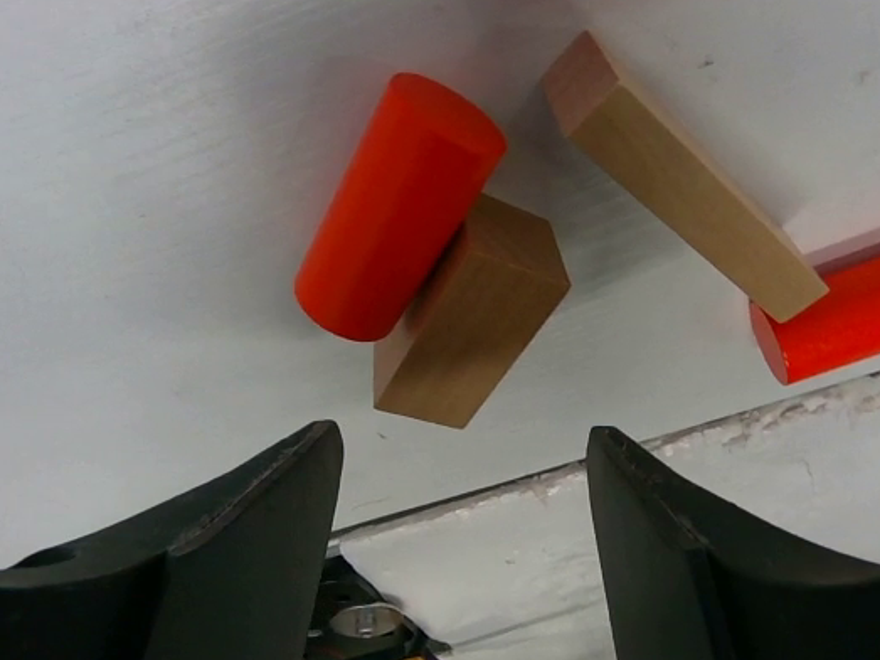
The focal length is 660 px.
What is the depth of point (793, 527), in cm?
27.5
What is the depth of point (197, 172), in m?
0.132
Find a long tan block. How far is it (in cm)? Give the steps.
Pixel: (685, 177)
Endpoints: (653, 212), (709, 156)
Span in pixels = sqrt((709 - 653)**2 + (212 - 156)**2) = 79 px
Real span ~ 1.4 cm
Distance = focal length * real span / span in pixels = 660 * 1.4 / 79 = 11.7 cm
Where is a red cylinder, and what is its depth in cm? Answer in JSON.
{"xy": [397, 204], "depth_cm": 11.9}
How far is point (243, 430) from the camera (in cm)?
18.8
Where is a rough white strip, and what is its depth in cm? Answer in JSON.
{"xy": [766, 428], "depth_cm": 22.2}
